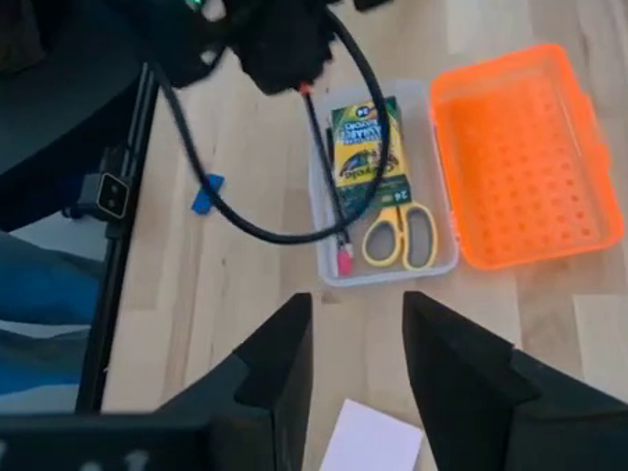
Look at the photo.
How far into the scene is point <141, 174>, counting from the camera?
56.7 centimeters
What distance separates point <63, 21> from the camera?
99.6 centimeters
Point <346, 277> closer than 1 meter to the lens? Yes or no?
yes
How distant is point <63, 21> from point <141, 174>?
67.5 centimeters
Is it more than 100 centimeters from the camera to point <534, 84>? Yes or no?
no
